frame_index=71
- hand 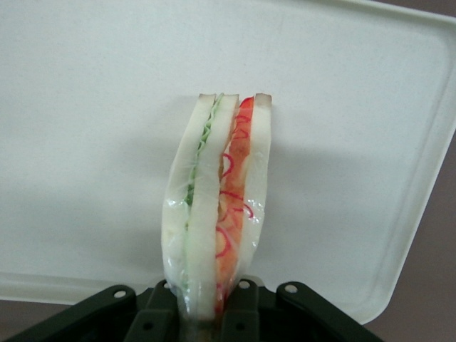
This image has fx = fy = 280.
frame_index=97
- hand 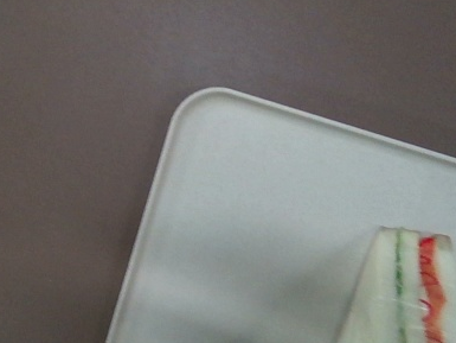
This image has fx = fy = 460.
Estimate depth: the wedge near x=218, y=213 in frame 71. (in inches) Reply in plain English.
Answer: About 4.5 inches from the camera.
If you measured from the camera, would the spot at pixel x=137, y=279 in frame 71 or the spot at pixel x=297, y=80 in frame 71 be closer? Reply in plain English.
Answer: The spot at pixel x=297, y=80 in frame 71, I think.
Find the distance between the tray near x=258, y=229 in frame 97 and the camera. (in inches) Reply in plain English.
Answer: Estimated at 13.4 inches.
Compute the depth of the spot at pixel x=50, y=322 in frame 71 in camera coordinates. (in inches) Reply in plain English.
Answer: I'd say 3.7 inches.
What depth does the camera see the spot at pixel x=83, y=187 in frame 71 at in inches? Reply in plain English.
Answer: That's 8.6 inches.
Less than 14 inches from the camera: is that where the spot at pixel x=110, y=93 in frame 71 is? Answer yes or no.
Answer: Yes
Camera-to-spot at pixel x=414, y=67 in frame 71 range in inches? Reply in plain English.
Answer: Its depth is about 8.1 inches.
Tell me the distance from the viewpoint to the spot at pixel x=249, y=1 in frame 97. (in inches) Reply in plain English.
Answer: I'd say 13.1 inches.
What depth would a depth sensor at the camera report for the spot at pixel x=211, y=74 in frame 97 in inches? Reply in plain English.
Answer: Estimated at 13.3 inches.
